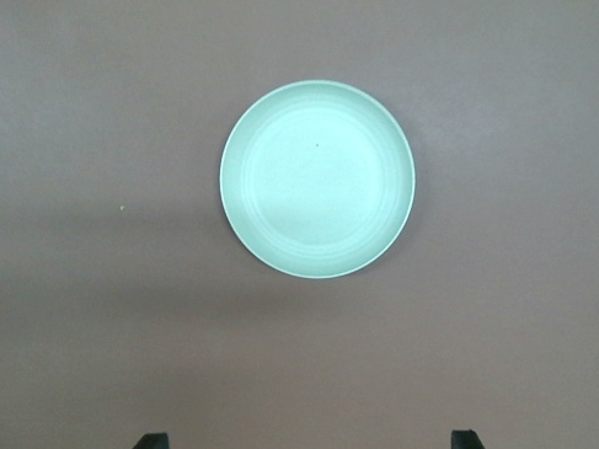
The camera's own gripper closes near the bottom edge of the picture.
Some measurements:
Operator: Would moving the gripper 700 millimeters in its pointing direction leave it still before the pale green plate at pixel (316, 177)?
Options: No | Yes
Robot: No
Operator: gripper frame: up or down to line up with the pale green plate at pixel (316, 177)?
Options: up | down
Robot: up
